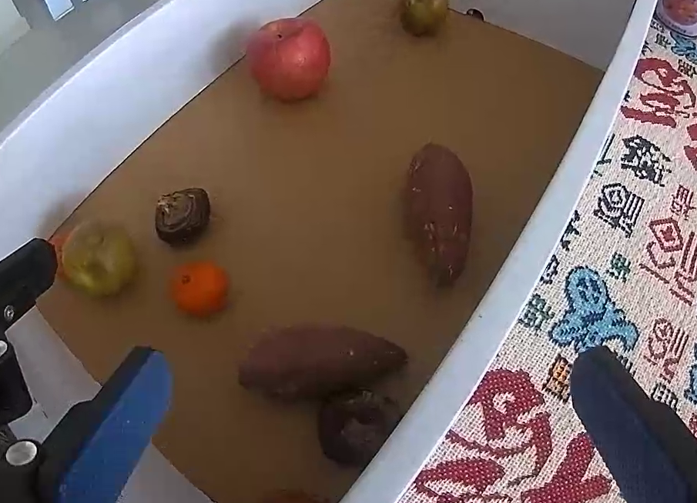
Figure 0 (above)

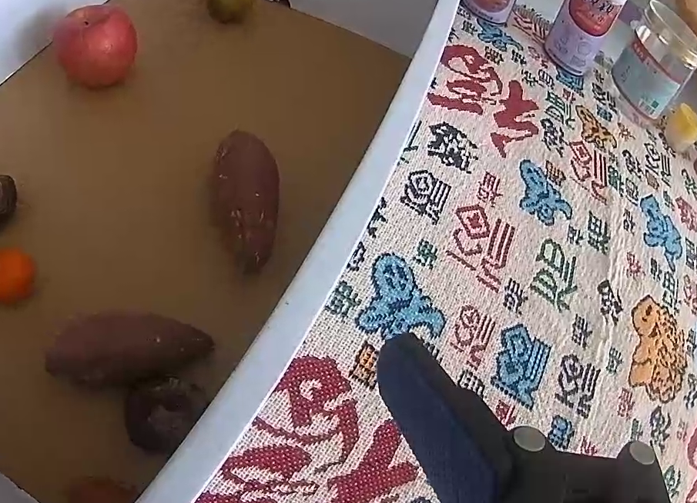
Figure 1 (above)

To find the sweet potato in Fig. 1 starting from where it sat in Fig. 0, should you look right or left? Left.
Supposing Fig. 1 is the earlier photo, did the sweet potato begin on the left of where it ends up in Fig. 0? Yes.
